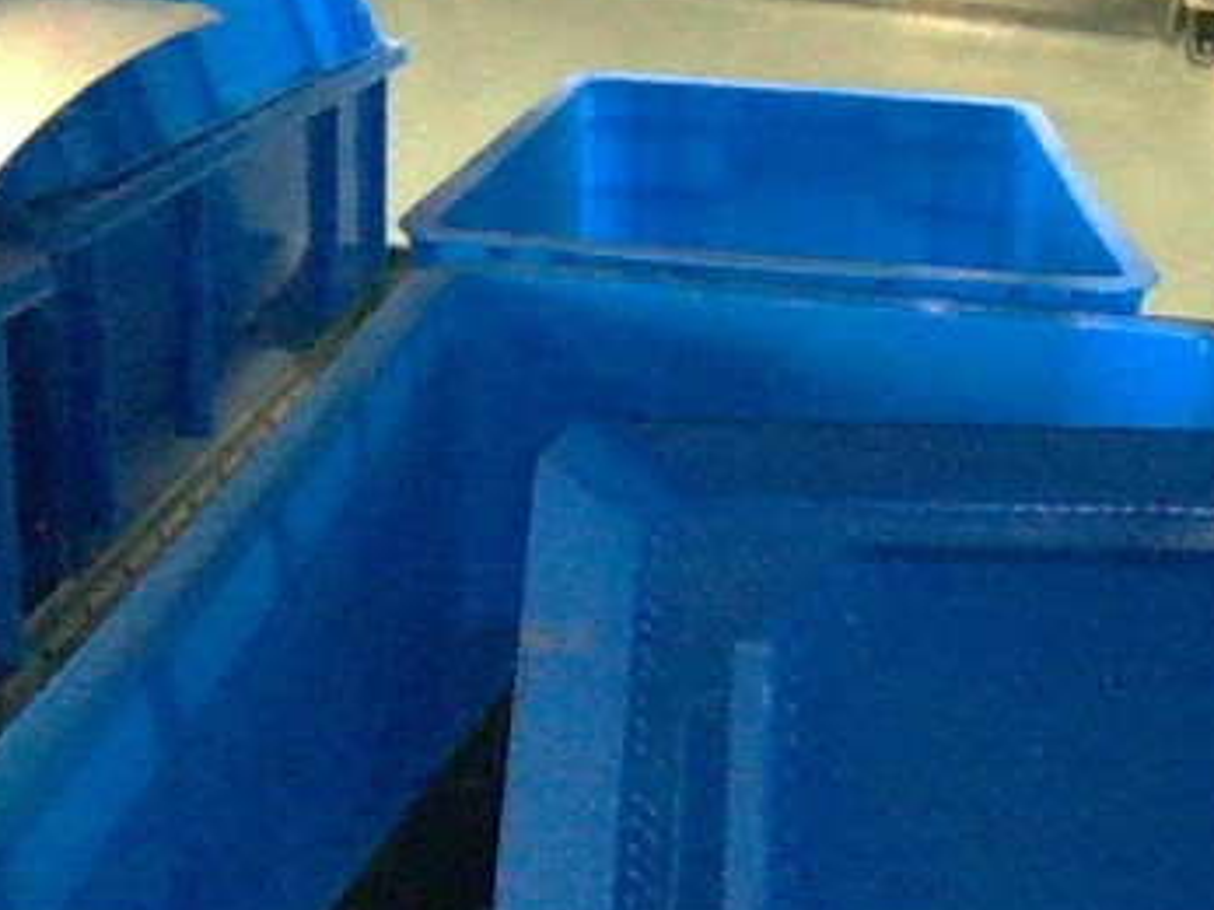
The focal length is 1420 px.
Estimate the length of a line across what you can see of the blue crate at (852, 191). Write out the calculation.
Actual size ≈ 31.8 cm
Endpoints: (467, 165), (1106, 209)
Size in the image = √((1106 - 467)² + (209 - 165)²) = 641 px
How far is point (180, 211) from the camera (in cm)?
65.1
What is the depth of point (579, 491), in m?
0.066
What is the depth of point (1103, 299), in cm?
57.7
